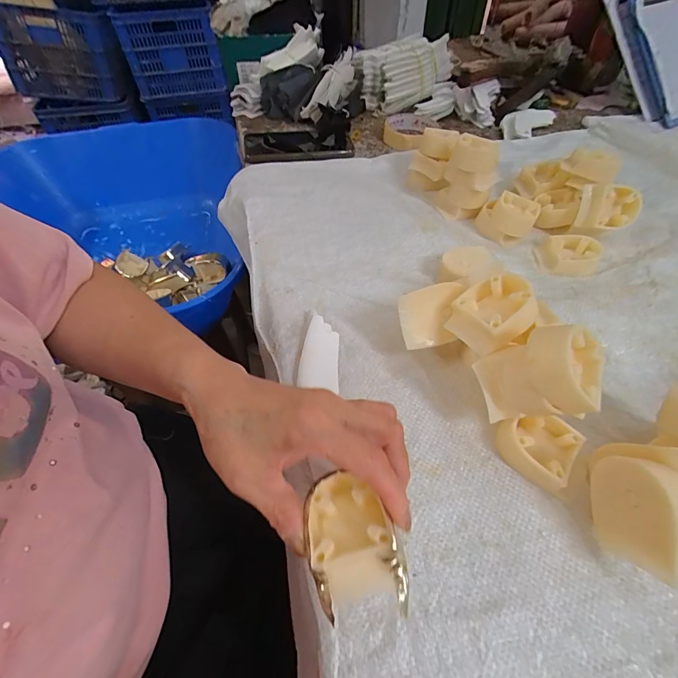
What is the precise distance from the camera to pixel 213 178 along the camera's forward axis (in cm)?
82.1

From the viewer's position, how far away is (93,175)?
824 millimetres

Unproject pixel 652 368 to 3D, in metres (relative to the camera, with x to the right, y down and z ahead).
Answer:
(0.273, 0.025, 0.314)

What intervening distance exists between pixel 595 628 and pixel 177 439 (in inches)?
13.92

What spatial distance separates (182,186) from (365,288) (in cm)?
70.8

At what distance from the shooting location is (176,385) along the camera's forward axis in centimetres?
21.7

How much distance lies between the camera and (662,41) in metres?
0.652

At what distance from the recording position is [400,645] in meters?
0.201

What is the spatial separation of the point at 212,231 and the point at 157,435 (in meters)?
0.646

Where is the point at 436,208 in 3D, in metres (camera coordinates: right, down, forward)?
(0.125, -0.168, 0.464)

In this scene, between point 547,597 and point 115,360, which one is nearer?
point 547,597

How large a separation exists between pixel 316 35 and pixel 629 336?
64.7cm

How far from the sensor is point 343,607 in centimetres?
21.2

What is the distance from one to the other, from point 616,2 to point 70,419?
1050 mm

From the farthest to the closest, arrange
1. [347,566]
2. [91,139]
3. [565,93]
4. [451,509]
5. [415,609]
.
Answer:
[91,139] → [565,93] → [451,509] → [415,609] → [347,566]

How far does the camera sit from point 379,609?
0.212 m

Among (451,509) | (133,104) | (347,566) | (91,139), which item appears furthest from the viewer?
(133,104)

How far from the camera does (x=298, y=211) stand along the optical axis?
1.469 ft

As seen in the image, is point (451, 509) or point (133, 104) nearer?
point (451, 509)

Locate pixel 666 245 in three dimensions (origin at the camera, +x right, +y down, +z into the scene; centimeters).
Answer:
(37.5, -10.7, 41.2)

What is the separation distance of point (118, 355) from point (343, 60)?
60.9 centimetres

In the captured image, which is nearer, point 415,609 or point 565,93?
point 415,609

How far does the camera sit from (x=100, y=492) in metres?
0.227
